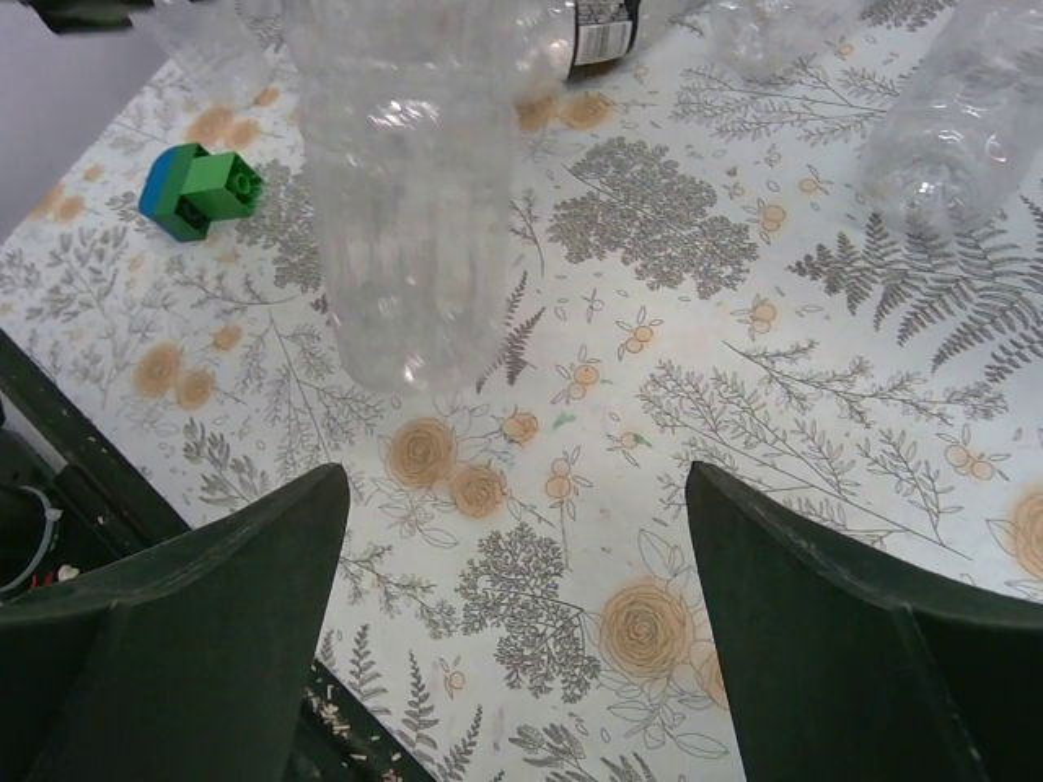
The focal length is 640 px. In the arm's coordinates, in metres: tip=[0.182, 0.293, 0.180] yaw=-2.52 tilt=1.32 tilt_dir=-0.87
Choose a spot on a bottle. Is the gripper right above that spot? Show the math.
Bottle: at (950, 153)
Going straight down, the gripper lands at: (630, 584)
Error right in the image ≈ 0.157 m
Error up in the image ≈ 0.162 m
Image right, in the arm's axes = (cos(yaw), sin(yaw)) = (cos(-2.52), sin(-2.52)) = (-0.813, -0.582)
Image up, in the arm's axes = (-sin(yaw), cos(yaw)) = (0.582, -0.813)
Move = error right × image right + error up × image up = 0.157 × (-0.813, -0.582) + 0.162 × (0.582, -0.813) = (-0.033, -0.223) m
Target = tip + move = (0.182, 0.293) + (-0.033, -0.223) = (0.149, 0.070) m
Length of the move = √((-0.033)² + (-0.223)²) = 0.225 m
Lined up (within 0.02 m)? 0.225 ≥ 0.02, so no
